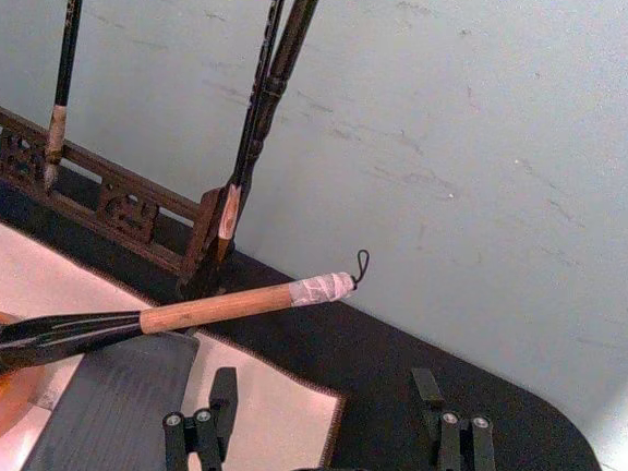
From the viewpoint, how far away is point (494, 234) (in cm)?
41.8

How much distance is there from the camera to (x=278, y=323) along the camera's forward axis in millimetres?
395

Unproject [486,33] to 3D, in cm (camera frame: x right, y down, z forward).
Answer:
(14.5, -17.0, 36.5)

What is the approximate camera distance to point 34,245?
1.171 ft

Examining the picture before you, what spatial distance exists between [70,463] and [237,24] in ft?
1.26

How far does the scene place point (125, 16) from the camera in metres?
0.44

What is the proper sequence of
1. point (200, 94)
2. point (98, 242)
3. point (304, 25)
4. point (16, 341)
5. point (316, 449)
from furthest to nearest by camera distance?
point (200, 94) → point (98, 242) → point (316, 449) → point (304, 25) → point (16, 341)

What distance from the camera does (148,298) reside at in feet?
1.16

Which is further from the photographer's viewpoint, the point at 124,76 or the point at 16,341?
the point at 124,76

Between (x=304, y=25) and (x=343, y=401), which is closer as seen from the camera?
(x=304, y=25)

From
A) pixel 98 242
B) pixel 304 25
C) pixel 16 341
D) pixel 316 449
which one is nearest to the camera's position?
pixel 16 341

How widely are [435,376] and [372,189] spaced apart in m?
0.19

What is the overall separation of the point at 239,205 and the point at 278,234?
19.4 centimetres

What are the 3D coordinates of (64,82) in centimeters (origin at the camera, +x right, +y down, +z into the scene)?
(-16.9, -10.4, 28.7)

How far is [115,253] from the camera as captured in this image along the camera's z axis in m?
0.38

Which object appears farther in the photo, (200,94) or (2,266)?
(200,94)

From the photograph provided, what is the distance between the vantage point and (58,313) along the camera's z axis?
308mm

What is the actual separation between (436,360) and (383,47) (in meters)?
0.30

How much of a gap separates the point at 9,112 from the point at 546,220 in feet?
1.52

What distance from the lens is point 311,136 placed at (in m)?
0.43

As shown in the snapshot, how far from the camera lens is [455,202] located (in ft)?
1.37

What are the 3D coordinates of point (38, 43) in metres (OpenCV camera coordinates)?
(-0.308, -0.215, 0.474)

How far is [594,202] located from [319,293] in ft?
1.00
